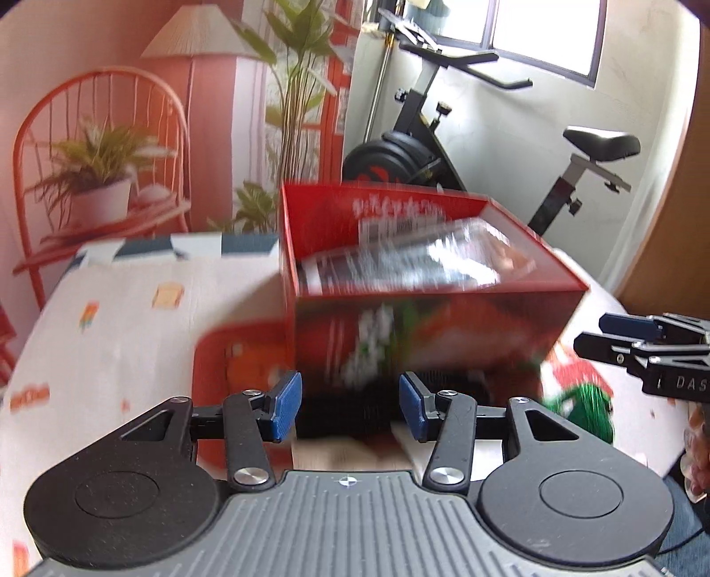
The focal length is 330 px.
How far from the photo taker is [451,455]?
67mm

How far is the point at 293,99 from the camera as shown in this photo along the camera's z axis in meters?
0.753

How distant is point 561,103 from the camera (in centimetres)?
85.6

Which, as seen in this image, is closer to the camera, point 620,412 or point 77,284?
point 620,412

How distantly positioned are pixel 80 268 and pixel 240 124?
50.7cm

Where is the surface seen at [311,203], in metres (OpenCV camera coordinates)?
(-0.048, -0.125, 0.413)

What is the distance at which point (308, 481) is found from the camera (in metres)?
0.059

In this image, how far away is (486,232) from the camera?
1.323 ft

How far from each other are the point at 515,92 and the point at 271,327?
124.5cm

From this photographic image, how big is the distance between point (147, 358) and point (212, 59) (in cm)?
64.4

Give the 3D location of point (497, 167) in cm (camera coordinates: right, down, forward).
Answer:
(59.3, -53.0, 115.2)

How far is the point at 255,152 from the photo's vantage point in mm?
774

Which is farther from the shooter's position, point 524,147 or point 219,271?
point 524,147

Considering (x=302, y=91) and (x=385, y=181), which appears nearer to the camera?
(x=302, y=91)

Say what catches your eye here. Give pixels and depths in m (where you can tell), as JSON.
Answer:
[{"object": "exercise bike", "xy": [443, 146]}, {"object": "printed room backdrop", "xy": [133, 133], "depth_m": 0.520}, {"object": "counter", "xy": [119, 328], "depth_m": 0.332}, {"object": "red box", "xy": [426, 328], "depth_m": 0.267}]

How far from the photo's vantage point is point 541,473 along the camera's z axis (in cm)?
5.4

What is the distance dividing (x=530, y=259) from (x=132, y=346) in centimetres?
48.9

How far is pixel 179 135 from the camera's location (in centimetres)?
60.6
